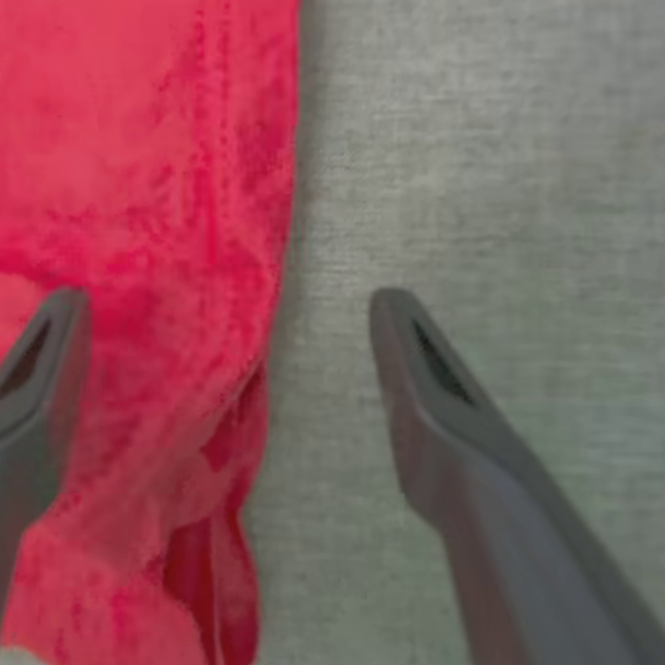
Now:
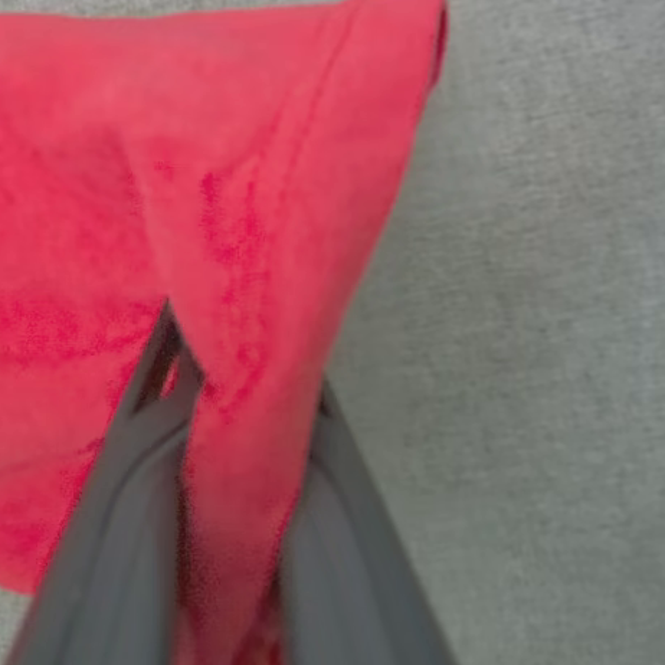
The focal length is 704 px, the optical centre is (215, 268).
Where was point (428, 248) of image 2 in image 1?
out of view
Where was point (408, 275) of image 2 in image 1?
out of view
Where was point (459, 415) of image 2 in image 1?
out of view
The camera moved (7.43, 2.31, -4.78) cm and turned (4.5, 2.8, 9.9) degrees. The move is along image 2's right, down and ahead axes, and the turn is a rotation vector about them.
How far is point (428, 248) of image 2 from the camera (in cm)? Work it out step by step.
In image 1: out of view, so can't triangulate
Depth ≈ 16.4 cm
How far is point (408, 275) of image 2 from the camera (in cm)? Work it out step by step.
In image 1: out of view, so can't triangulate
Depth ≈ 16.4 cm
